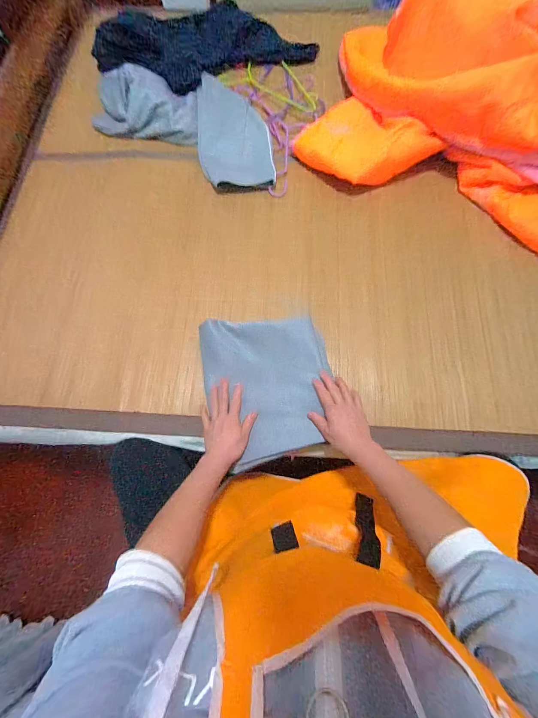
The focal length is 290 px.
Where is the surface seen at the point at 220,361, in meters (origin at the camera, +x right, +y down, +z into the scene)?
(-0.099, 0.006, 0.604)

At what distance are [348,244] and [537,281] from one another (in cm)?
44.8

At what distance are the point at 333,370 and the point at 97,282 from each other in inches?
23.01

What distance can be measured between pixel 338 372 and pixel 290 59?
38.78 inches

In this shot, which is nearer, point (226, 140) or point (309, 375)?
point (309, 375)

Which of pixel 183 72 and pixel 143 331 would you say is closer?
pixel 143 331

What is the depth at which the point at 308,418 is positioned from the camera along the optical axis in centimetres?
56.5

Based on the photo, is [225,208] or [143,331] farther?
[225,208]

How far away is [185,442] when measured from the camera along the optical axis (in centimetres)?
60.6

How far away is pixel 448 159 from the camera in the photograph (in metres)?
0.731

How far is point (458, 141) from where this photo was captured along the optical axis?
690 mm

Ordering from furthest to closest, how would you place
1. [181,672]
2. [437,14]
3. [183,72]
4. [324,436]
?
[183,72] → [437,14] → [324,436] → [181,672]

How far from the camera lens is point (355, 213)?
73.8 cm

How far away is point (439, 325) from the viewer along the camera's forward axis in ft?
2.103

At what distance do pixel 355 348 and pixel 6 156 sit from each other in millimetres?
1028

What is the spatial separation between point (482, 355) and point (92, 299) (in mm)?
874

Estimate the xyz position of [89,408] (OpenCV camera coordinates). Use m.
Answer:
(-0.375, 0.104, 0.614)

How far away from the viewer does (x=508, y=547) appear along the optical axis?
46.2 cm

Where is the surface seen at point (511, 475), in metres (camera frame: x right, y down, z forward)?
(0.416, 0.199, 0.504)

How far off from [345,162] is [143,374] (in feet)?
2.263

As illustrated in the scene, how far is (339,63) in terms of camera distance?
2.837 feet

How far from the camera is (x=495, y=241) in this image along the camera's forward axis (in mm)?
711

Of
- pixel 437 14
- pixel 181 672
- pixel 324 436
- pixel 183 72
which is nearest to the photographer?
pixel 181 672
